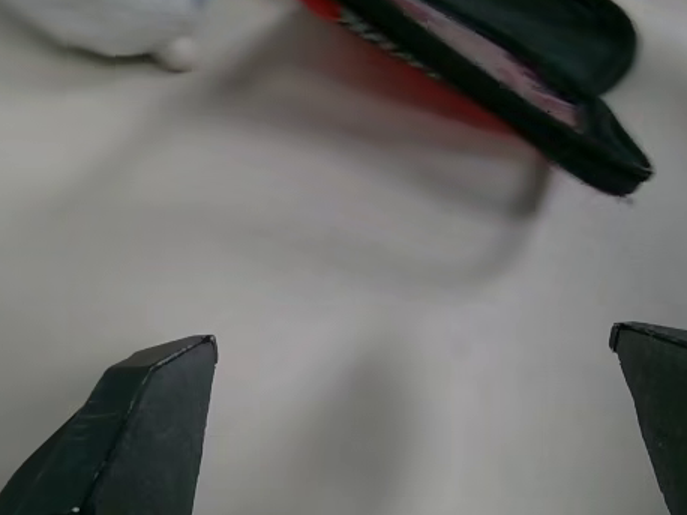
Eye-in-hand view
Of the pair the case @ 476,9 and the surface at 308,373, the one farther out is the case @ 476,9.
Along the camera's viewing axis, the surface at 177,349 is 8.8 cm out.
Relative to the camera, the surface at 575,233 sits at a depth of 20.5 cm.
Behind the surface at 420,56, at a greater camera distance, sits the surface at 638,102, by 12.0 cm.
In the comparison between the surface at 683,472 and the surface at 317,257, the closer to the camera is the surface at 683,472.
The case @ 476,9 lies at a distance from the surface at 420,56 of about 14.5 cm.
